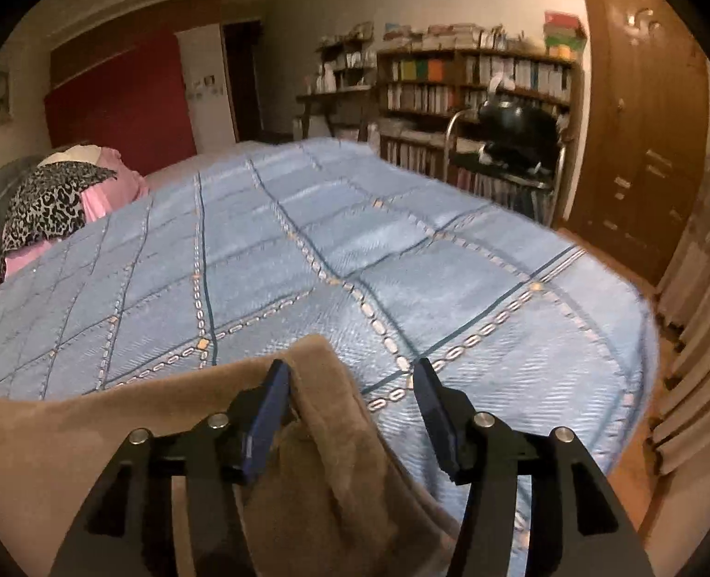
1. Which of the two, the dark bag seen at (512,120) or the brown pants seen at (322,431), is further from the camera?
That's the dark bag.
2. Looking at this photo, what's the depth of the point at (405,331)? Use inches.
About 7.7 inches from the camera.
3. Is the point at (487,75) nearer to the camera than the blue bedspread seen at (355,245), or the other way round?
The blue bedspread seen at (355,245).
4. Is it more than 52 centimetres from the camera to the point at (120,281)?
No.
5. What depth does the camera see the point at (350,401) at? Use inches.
Roughly 4.6 inches from the viewpoint.
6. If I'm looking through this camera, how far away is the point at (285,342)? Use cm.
Maybe 19.6 centimetres.
